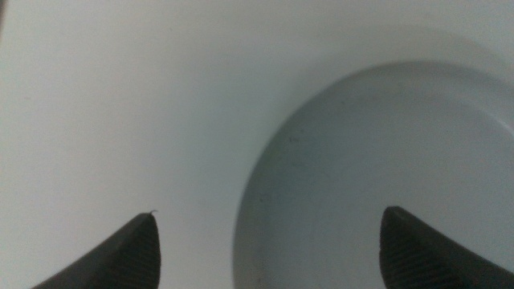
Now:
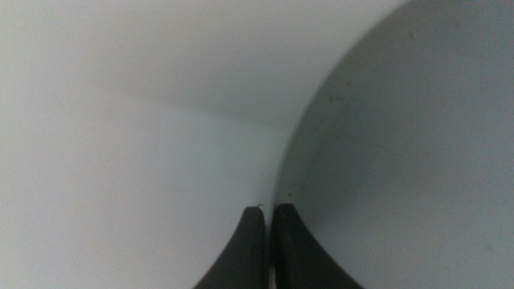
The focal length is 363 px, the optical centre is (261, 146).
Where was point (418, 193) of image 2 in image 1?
[369, 201]
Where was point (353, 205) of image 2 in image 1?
[324, 211]
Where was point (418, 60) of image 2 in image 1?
[359, 110]
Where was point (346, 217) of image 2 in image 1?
[319, 220]
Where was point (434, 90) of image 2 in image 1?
[372, 129]
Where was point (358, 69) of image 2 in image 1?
[318, 118]
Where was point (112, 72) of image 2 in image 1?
[157, 131]
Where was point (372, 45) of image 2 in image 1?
[326, 102]
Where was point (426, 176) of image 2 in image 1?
[374, 188]
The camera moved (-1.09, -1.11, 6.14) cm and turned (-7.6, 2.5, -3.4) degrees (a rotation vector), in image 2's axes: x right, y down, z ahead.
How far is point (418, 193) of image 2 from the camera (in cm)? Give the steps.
In image 1: (369, 201)
Lens distortion: small
With the camera's turn undone = (369, 201) rotated by (7.6, -2.5, 3.4) degrees = (349, 158)
Parallax in x = 349 - 418 = -69 px
Pixels from centre = 349 - 261 = 88 px
Depth = (focal length * move right - pixels from centre * move ahead) / parallax = (363 * (-1.09) - 88 * 6.14) / (-69) = (-395.67 - 540.32) / (-69) = -935.99 / (-69) = 13.6 cm
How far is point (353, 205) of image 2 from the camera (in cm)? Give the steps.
In image 1: (324, 211)
Lens distortion: small
With the camera's turn undone = (324, 211) rotated by (7.6, -2.5, 3.4) degrees = (304, 165)
Parallax in x = 304 - 353 = -49 px
Pixels from centre = 304 - 261 = 43 px
Depth = (focal length * move right - pixels from centre * move ahead) / parallax = (363 * (-1.09) - 43 * 6.14) / (-49) = (-395.67 - 264.02) / (-49) = -659.69 / (-49) = 13.5 cm
